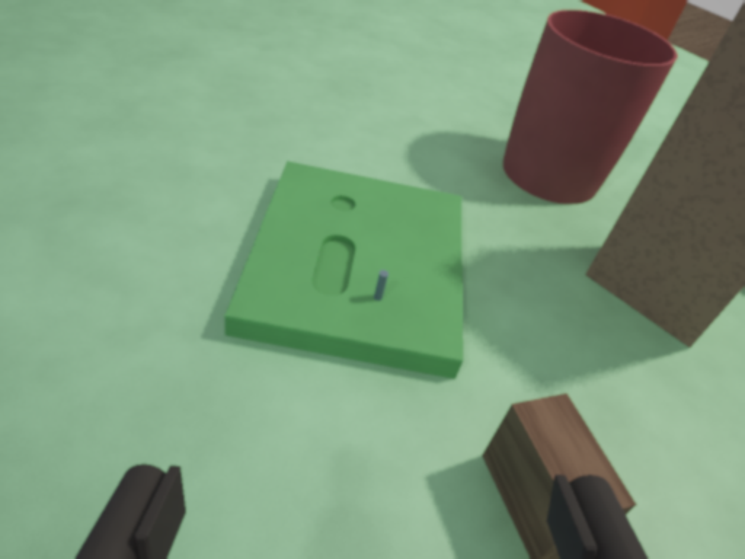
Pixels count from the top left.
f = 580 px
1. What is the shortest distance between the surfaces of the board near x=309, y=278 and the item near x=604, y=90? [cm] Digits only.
6.5
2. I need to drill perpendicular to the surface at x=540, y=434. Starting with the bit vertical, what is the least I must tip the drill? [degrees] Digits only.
0
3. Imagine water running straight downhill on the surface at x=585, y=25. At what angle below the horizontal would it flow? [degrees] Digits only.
90
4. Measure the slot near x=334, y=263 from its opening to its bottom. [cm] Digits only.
0.5
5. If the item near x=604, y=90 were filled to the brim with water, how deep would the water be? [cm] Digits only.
10.4
